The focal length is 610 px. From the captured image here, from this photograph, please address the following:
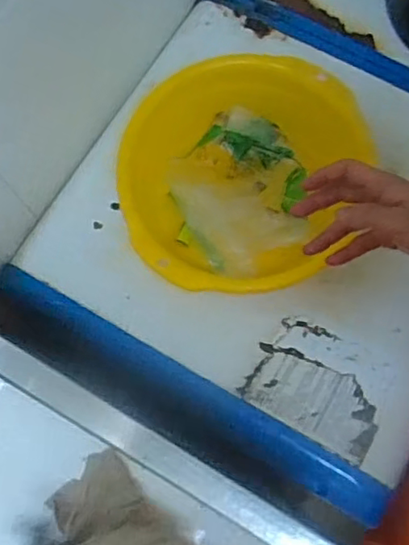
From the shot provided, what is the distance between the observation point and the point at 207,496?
1.513 feet

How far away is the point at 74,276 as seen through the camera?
772mm

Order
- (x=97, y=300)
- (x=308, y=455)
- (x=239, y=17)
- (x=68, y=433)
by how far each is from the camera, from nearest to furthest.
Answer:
(x=68, y=433) < (x=308, y=455) < (x=97, y=300) < (x=239, y=17)

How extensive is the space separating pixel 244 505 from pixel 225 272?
1.070ft

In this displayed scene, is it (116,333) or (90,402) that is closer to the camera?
(90,402)

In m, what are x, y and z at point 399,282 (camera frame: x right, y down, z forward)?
(0.236, 0.012, 0.732)

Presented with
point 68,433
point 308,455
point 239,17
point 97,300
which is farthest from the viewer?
point 239,17

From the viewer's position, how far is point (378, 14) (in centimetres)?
94.7

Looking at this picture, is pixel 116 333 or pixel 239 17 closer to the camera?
pixel 116 333

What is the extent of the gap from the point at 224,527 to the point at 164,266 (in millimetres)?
296

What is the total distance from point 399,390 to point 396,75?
1.437 feet

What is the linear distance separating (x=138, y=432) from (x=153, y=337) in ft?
0.896

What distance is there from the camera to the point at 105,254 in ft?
2.562

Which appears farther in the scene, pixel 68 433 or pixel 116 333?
pixel 116 333

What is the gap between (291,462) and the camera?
2.291ft

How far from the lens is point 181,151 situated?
766 millimetres

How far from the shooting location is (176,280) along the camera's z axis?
2.193 ft

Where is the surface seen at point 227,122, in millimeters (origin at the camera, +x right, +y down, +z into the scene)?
(29, -186, 756)

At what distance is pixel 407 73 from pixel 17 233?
57.3 centimetres

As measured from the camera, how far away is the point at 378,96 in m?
0.829

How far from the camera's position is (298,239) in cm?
72.7

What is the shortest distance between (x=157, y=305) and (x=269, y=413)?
18.7cm

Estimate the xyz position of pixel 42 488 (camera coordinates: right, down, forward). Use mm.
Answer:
(-126, 168, 477)
